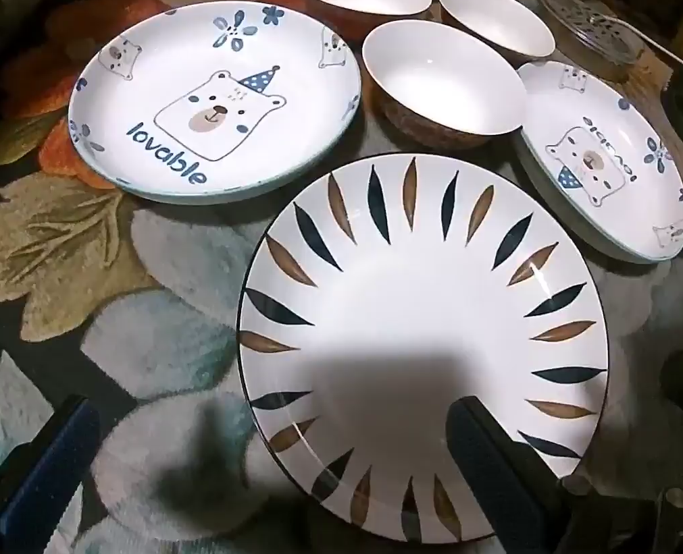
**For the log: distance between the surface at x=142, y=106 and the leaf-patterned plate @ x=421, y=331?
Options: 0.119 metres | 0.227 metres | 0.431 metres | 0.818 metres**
0.227 metres

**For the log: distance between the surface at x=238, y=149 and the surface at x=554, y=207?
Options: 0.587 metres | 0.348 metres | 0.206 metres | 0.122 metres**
0.206 metres

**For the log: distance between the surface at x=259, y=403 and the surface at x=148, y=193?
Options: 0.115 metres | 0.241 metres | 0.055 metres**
0.115 metres

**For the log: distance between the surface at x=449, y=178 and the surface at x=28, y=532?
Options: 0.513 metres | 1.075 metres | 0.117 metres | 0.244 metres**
0.244 metres

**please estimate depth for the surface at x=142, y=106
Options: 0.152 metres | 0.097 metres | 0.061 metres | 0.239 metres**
0.239 metres

